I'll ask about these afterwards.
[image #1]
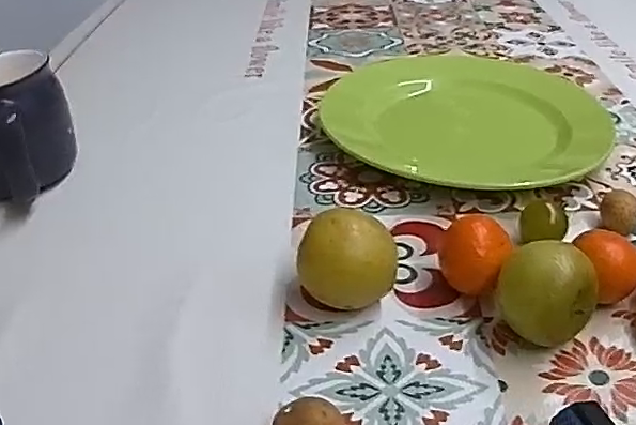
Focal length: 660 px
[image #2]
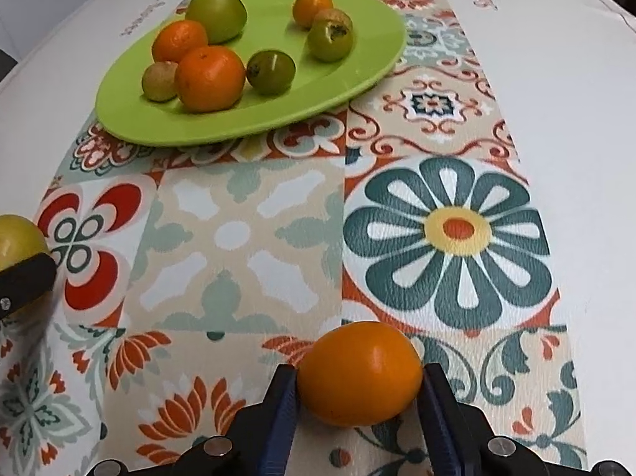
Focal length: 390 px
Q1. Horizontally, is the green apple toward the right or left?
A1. left

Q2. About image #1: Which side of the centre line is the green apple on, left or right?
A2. right

